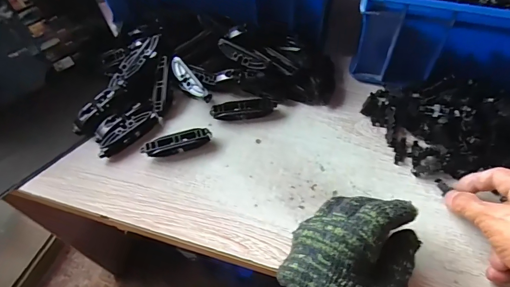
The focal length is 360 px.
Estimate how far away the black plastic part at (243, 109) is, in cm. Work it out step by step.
Edges: (209, 112), (277, 105)
Real size ≈ 8.6 cm
Size in pixels = √((277 - 209)² + (112 - 105)²) = 68 px
Depth = focal length × real size / size in pixels = 360 × 8.6 / 68 = 45.5 cm
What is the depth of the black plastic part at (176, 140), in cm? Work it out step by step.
Edges: (140, 152), (211, 133)
Real size ≈ 8.8 cm
Size in pixels = √((211 - 140)² + (152 - 133)²) = 73 px
Depth = focal length × real size / size in pixels = 360 × 8.8 / 73 = 43.4 cm
